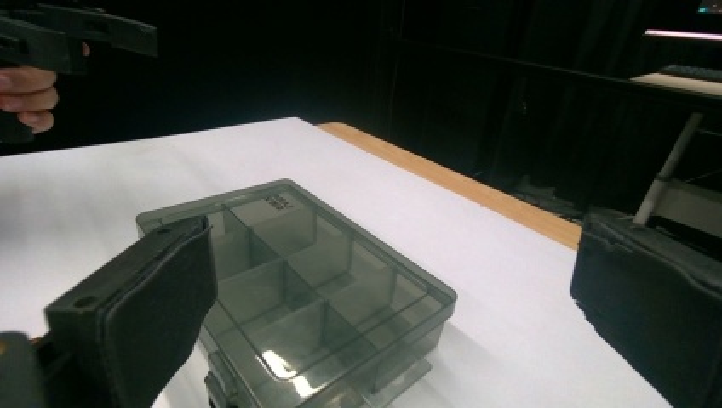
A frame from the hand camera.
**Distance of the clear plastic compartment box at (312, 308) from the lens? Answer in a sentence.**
From where the picture was taken, the clear plastic compartment box at (312, 308) is about 215mm away.

